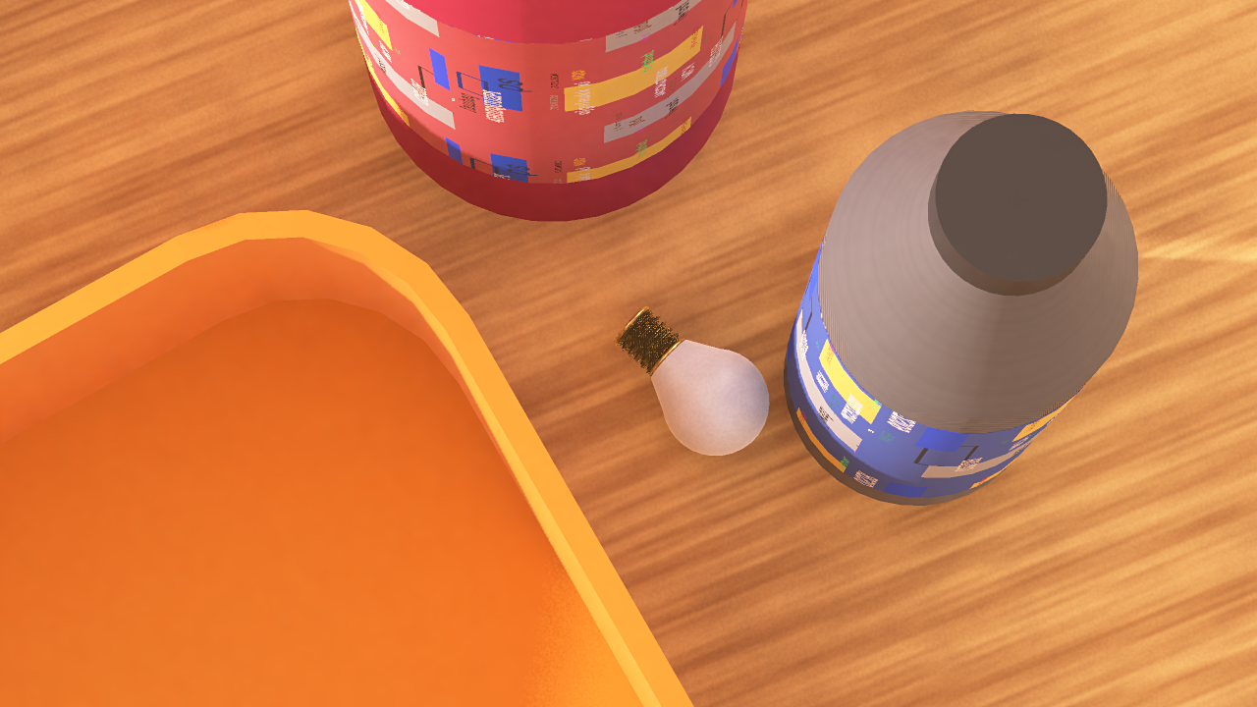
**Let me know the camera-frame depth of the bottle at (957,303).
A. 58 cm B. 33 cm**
A

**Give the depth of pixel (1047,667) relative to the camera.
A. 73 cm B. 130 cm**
A

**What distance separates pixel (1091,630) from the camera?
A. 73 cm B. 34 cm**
A

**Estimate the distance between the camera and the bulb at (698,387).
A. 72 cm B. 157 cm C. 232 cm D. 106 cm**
A

